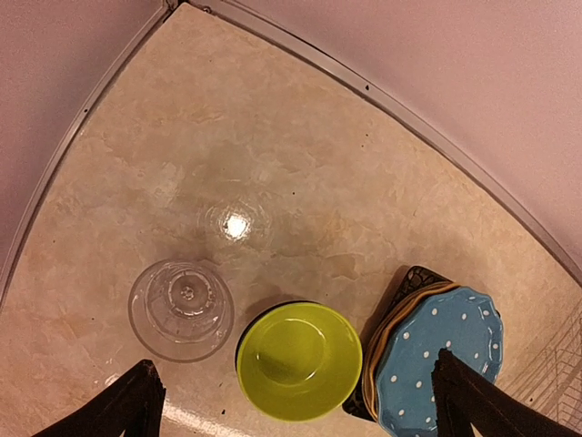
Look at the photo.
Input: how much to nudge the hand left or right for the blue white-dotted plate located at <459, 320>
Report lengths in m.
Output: 0.194 meters right.
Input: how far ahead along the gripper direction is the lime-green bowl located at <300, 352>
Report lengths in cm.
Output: 15.0 centimeters from the fingertips.
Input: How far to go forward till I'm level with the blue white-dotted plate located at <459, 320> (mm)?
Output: I'd say 178 millimeters.
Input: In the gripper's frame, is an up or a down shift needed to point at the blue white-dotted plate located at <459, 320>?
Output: You'd move down.
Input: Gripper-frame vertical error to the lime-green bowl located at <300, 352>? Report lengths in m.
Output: Move 0.164 meters down.
